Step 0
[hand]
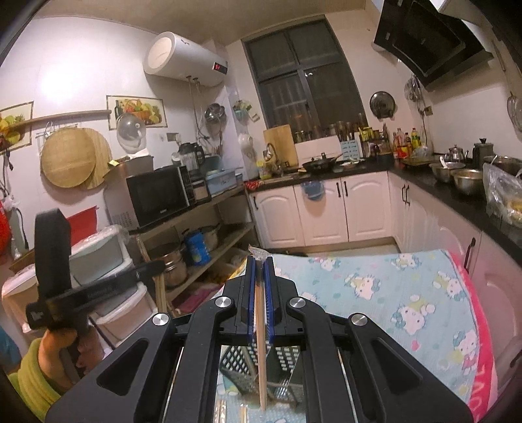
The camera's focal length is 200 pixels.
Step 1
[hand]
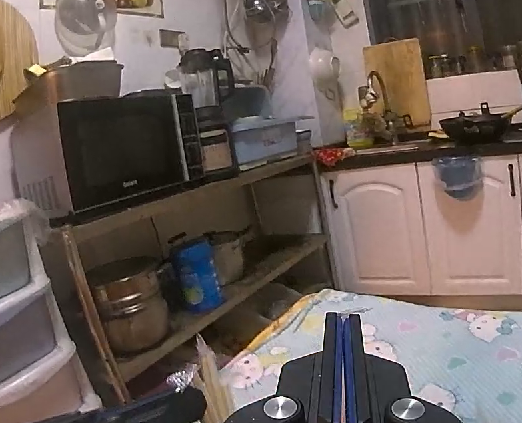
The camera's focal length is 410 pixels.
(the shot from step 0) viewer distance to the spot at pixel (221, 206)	6.5 feet
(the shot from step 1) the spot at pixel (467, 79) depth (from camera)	5.9 feet
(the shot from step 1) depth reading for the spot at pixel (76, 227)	2.8 feet
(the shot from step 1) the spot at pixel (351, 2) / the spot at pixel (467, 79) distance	2.5 feet
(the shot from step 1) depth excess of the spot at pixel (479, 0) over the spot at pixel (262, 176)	1.0 feet
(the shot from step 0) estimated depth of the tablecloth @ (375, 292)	1.4 feet
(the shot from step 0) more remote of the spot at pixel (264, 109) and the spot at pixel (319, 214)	the spot at pixel (264, 109)
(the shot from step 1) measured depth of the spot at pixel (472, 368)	1.4 feet
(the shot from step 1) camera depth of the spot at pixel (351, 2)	6.7 feet
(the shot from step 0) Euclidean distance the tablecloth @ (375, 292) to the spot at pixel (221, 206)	5.6 feet
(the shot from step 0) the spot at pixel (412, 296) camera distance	1.2 feet
